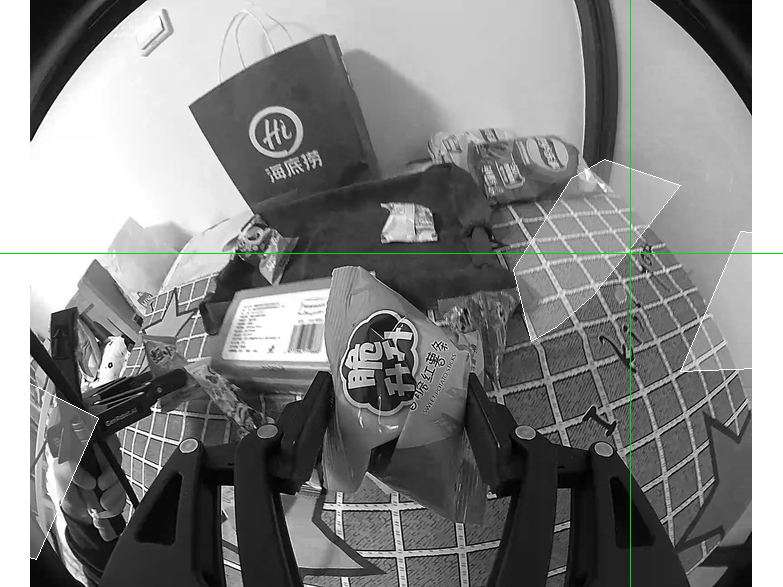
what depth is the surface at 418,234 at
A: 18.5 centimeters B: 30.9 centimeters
B
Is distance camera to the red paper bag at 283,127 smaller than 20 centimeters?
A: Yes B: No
B
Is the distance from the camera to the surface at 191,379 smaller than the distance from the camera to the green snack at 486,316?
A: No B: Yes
A
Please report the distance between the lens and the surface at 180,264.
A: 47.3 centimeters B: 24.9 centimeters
A
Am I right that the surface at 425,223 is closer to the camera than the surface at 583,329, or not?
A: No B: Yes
A
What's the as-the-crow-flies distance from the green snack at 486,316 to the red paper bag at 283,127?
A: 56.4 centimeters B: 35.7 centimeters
B
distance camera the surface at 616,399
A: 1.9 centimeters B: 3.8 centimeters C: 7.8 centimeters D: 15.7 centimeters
D
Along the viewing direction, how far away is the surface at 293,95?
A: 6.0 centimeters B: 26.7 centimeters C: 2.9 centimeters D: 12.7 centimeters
B
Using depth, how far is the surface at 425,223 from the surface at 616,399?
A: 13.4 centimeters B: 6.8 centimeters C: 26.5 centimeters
C
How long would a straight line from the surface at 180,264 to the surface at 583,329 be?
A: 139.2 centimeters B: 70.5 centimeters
B
